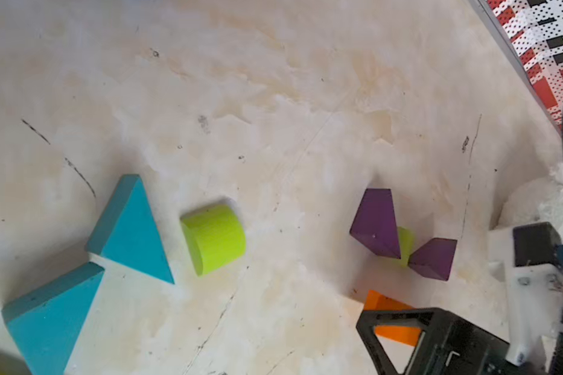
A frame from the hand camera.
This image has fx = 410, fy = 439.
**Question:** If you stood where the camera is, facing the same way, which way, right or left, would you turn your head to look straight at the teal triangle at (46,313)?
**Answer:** left

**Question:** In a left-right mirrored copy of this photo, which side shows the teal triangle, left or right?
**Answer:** right

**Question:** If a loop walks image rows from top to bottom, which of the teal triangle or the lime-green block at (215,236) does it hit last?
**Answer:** the teal triangle

